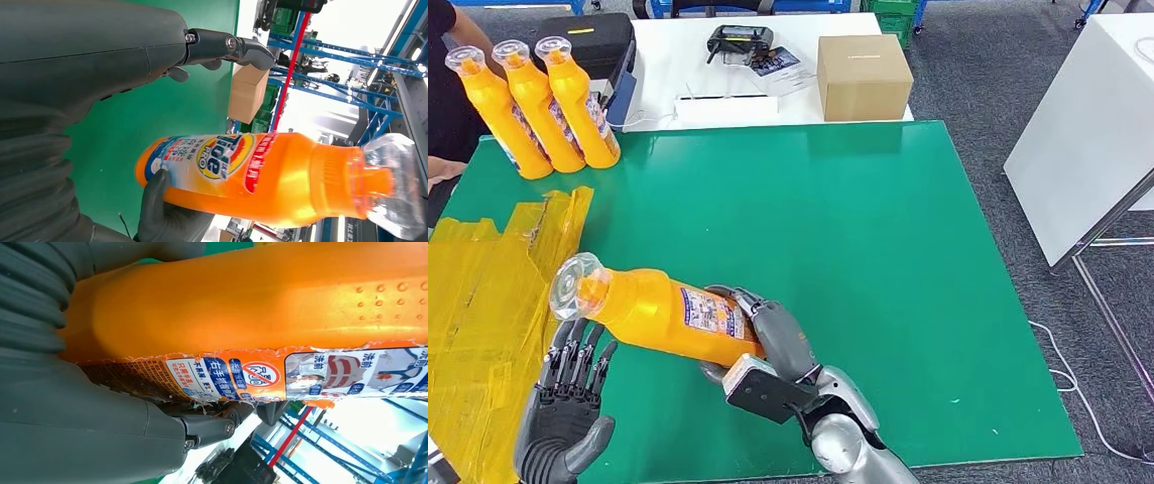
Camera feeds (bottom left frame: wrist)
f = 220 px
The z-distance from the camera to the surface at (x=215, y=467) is 93.0 cm.
